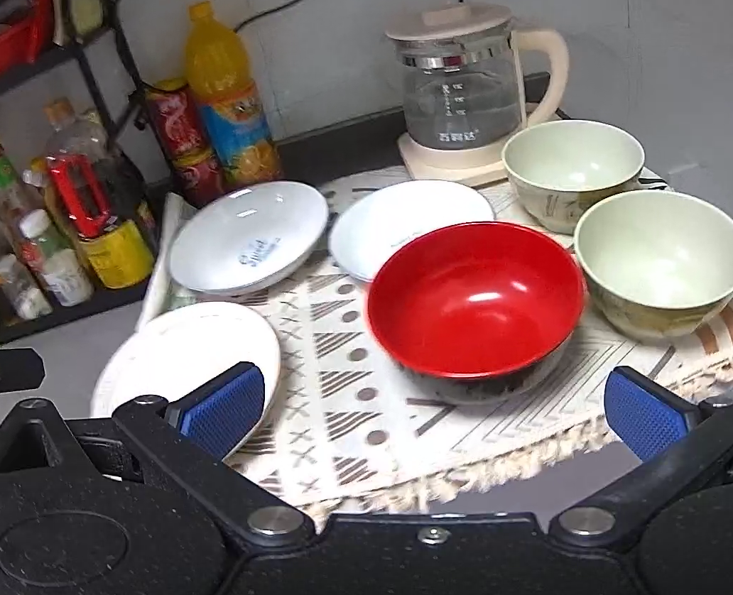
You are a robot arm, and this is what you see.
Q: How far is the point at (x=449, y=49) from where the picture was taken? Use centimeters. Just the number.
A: 50.1
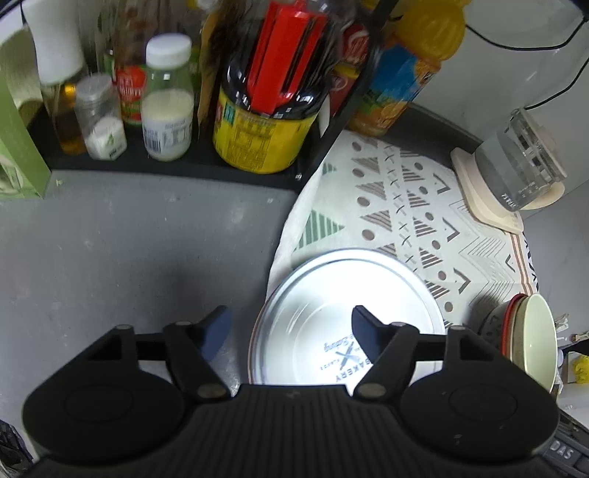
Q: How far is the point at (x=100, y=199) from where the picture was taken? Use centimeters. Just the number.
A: 22.9
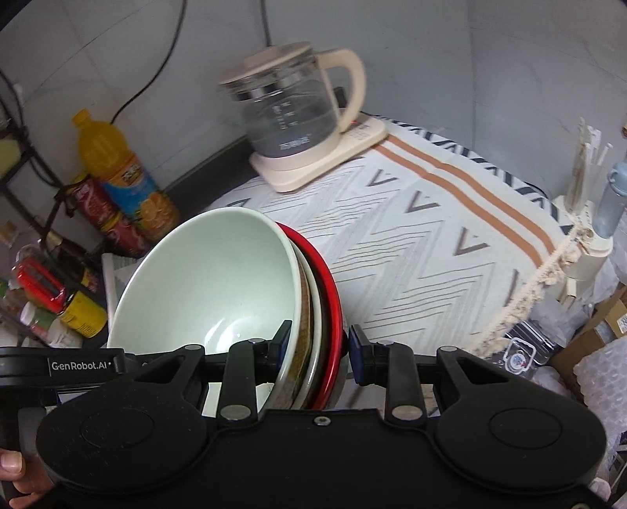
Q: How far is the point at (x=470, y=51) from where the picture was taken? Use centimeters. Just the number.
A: 66.2
